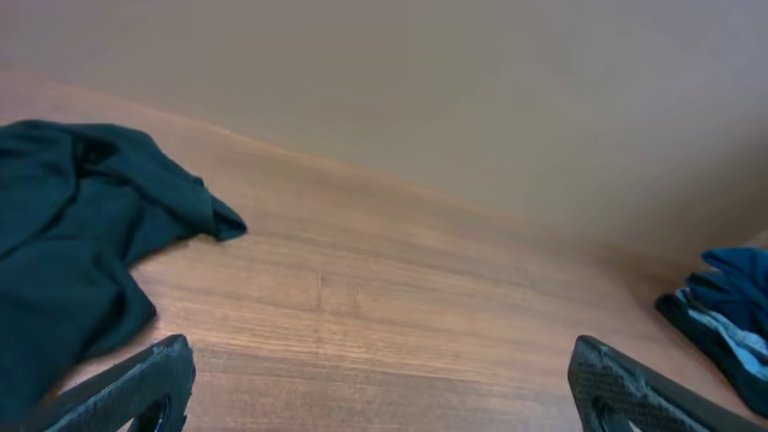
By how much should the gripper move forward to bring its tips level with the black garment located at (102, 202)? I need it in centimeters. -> approximately 21.4 centimeters
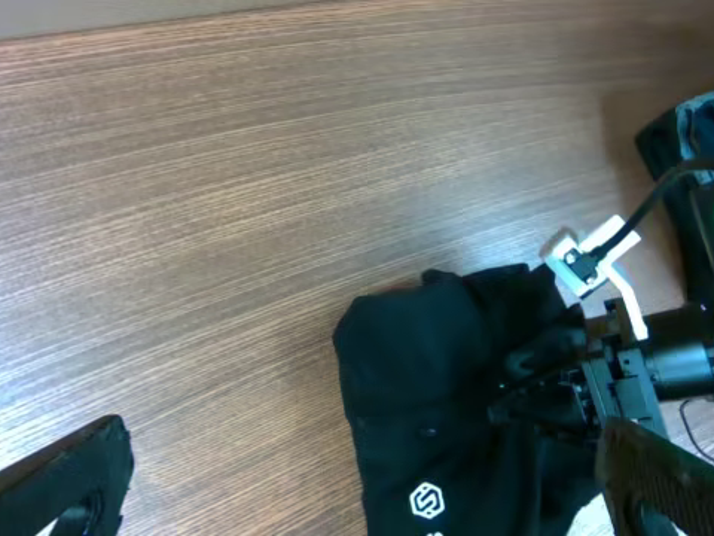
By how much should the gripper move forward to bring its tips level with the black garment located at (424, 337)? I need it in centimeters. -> approximately 21.3 centimeters
